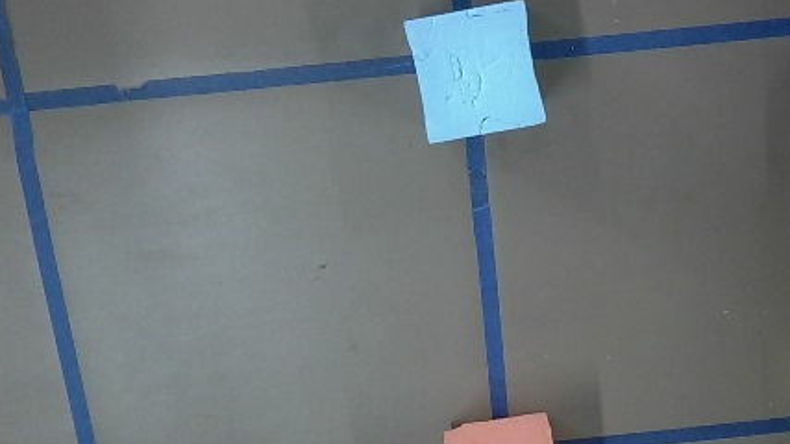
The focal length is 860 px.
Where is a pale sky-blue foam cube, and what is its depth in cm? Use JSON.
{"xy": [474, 63], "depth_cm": 41.0}
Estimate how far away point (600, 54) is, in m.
0.471
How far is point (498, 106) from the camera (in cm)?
41.6
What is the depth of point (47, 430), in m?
0.508
